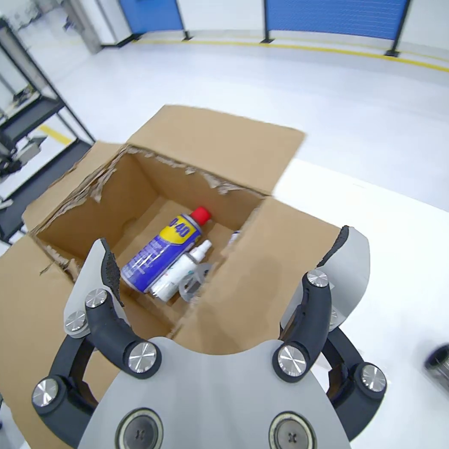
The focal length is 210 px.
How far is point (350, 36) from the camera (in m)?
1.955
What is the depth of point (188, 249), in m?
0.405
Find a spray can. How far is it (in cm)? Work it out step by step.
Pixel: (180, 235)
Endpoints: (156, 236), (177, 258)
Size in pixels = √((177 - 156)² + (258 - 236)²) = 30 px
Real size ≈ 6.0 cm
Depth = focal length × real size / size in pixels = 210 × 6.0 / 30 = 42.0 cm
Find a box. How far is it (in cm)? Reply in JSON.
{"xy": [187, 159], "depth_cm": 32.6}
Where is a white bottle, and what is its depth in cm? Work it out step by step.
Pixel: (165, 287)
Endpoints: (156, 296), (208, 240)
Size in pixels = √((208 - 156)² + (296 - 240)²) = 76 px
Real size ≈ 13.8 cm
Depth = focal length × real size / size in pixels = 210 × 13.8 / 76 = 38.1 cm
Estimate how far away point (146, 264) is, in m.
0.383
